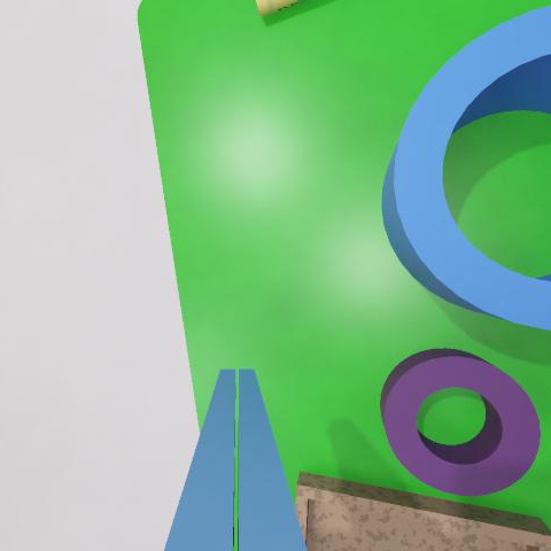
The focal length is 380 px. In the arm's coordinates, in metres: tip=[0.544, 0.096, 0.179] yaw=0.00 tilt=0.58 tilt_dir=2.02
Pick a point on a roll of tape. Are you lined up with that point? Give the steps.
Roll of tape: pixel (476, 456)
Spot straight below the gripper: (285, 330)
Offset right in the image: about 0.084 m
Offset up in the image: about -0.047 m
Image right, in the arm's axes = (cos(yaw), sin(yaw)) = (cos(0.00), sin(0.00)) = (1.000, 0.000)
Image up, in the arm's axes = (-sin(yaw), cos(yaw)) = (0.000, 1.000)
Move = offset right * image right + offset up * image up = 0.084 * (1.000, 0.000) + (-0.047) * (0.000, 1.000) = (0.084, -0.047) m
New position = tip + move = (0.544, 0.096) + (0.084, -0.047) = (0.628, 0.049) m
Length of the move = sqrt(0.084^2 + (-0.047)^2) = 0.096 m
Lined up (within 0.02 m)? 0.096 >= 0.02, so no
